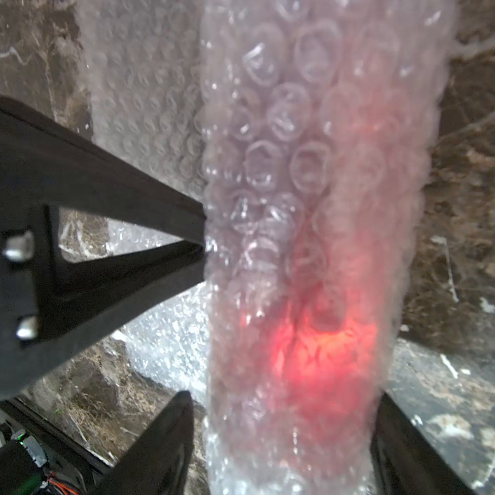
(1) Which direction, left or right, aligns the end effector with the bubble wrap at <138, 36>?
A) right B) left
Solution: B)
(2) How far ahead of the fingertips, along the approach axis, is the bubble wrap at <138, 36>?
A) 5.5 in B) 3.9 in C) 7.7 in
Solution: B)
